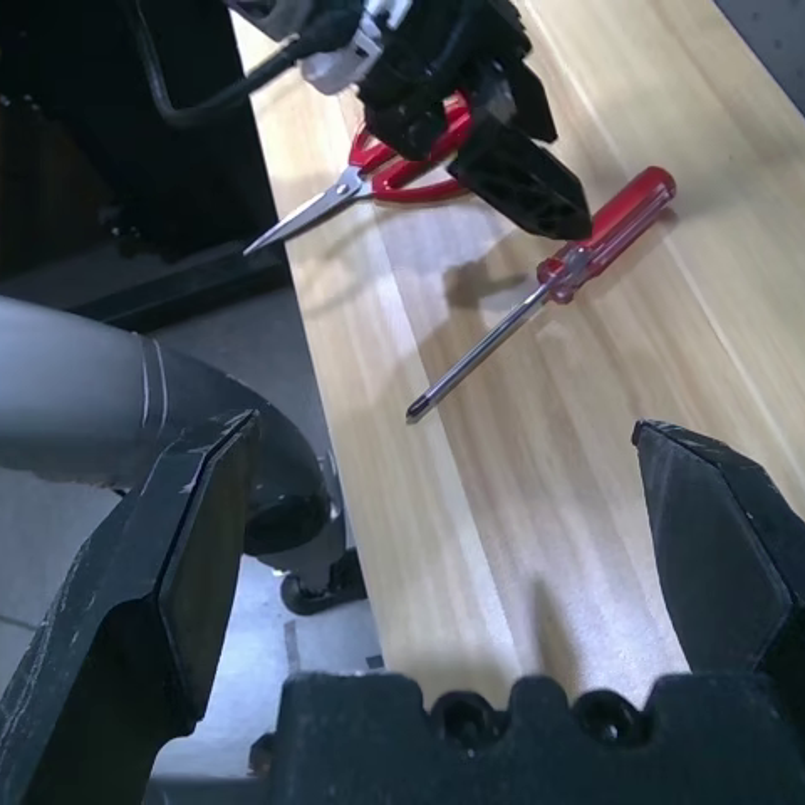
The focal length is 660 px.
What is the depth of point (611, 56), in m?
0.401
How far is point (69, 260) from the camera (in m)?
1.247
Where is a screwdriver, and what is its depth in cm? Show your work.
Position in the image: (648, 193)
Edges: (406, 419), (671, 176)
Apparent size = √((671 − 406)² + (419 − 176)²) = 360 px
Physical size ≈ 18.2 cm
Depth = focal length × physical size / apparent size = 660 × 18.2 / 360 = 33.4 cm
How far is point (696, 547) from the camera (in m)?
0.102
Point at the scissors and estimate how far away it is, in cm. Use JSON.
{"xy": [376, 175], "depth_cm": 38.5}
